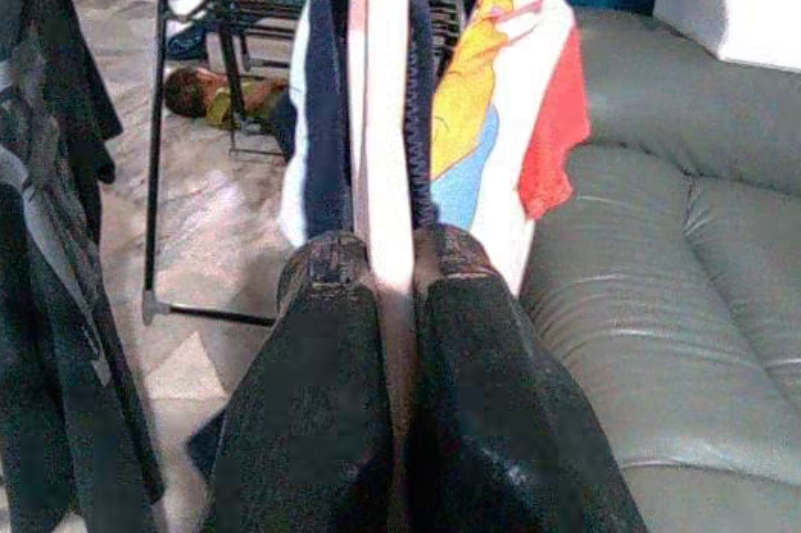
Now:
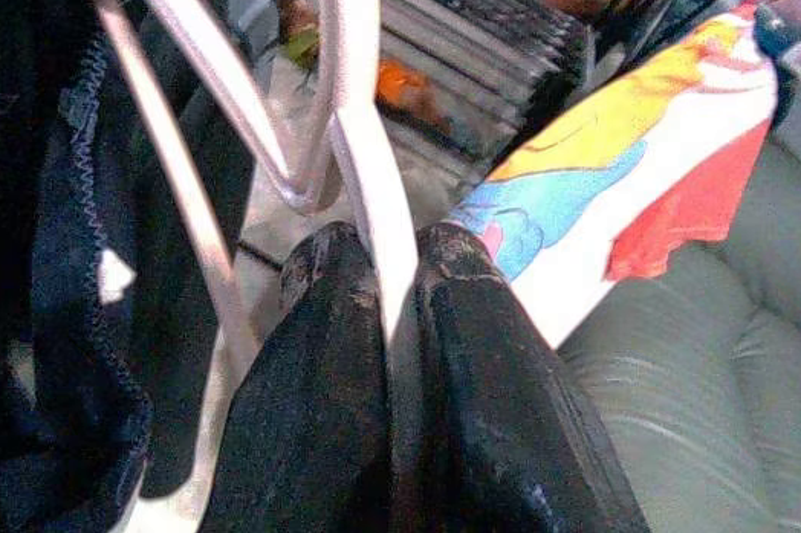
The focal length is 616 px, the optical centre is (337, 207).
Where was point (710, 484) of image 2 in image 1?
[687, 362]
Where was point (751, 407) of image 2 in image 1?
[713, 273]
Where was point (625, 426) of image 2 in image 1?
[598, 343]
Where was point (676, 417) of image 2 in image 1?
[640, 315]
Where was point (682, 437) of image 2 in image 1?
[650, 331]
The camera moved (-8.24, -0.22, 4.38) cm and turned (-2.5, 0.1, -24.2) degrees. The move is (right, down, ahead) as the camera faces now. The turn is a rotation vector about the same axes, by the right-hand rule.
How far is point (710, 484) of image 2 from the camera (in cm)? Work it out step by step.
Match in image 1: (687, 362)
Lens distortion: small
Without the rotation = (687, 362) rotated by (2.5, -0.1, 24.2) degrees = (593, 461)
Disparity in x = 593 - 710 = -117 px
Pixels from centre = 593 - 337 = 256 px
Depth = (focal length × move right - pixels from centre × move ahead) / disparity = (616 × (-8.24) - 256 × 4.38) / (-117) = (-5075.84 - 1121.28) / (-117) = -6197.12 / (-117) = 53.0 cm
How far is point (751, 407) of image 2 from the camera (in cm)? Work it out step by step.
Match in image 1: (713, 273)
Lens distortion: small
Without the rotation = (713, 273) rotated by (2.5, -0.1, 24.2) degrees = (654, 393)
Disparity in x = 654 - 751 = -97 px
Pixels from centre = 654 - 337 = 317 px
Depth = (focal length × move right - pixels from centre × move ahead) / disparity = (616 × (-8.24) - 317 × 4.38) / (-97) = (-5075.84 - 1388.46) / (-97) = -6464.3 / (-97) = 66.6 cm
